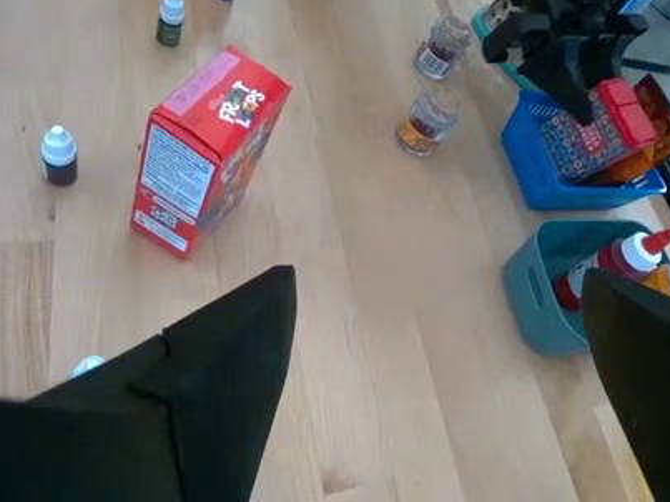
**How far away is the red carton at [210, 125] from the hand's fingertips? No need to be exact. Tell me briefly.**
The gap from the gripper tips to the red carton at [210, 125] is around 197 mm.

